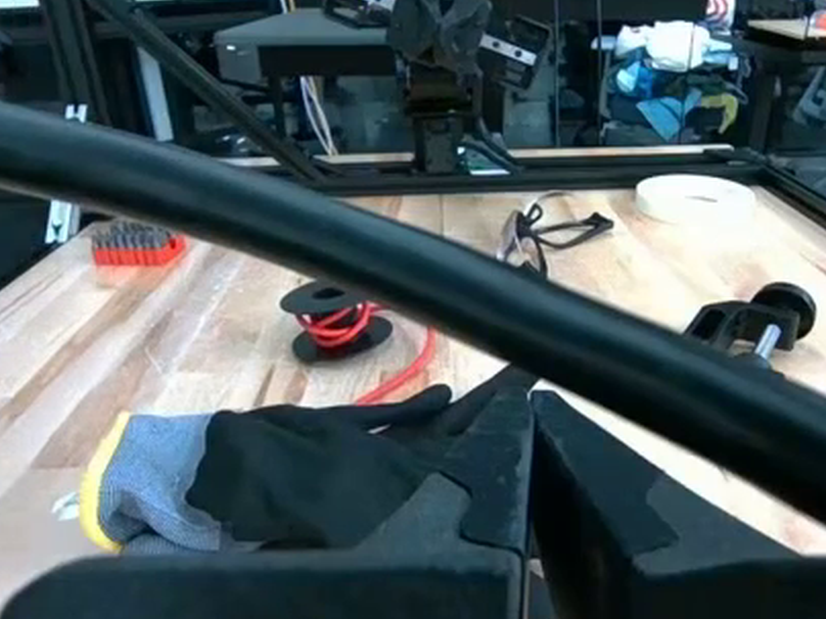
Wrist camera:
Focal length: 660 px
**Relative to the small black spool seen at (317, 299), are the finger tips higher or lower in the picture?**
lower

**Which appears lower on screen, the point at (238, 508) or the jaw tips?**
the point at (238, 508)

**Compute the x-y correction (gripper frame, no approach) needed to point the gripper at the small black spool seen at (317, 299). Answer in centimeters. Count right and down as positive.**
-10.6, 9.0

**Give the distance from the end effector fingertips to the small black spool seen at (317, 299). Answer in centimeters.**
32.6

